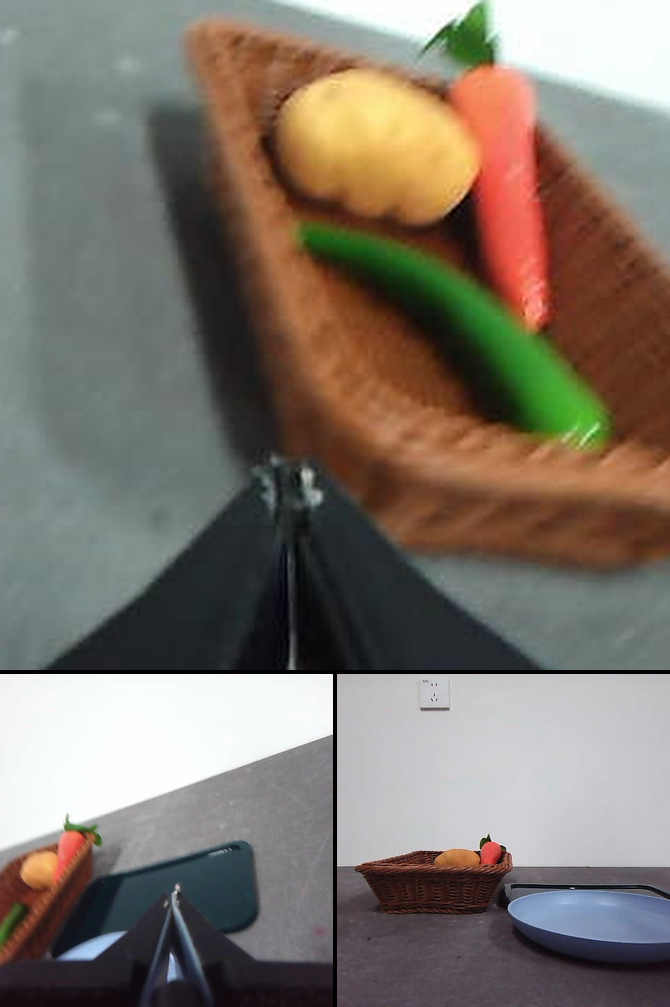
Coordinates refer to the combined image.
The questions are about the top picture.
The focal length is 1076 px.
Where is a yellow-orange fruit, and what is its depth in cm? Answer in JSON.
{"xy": [379, 146], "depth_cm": 45.4}
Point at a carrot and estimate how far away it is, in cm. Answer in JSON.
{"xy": [507, 189], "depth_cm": 48.0}
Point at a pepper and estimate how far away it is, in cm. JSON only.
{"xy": [459, 333], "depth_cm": 40.0}
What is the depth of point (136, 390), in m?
0.348
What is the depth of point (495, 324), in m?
0.396
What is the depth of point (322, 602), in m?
0.097
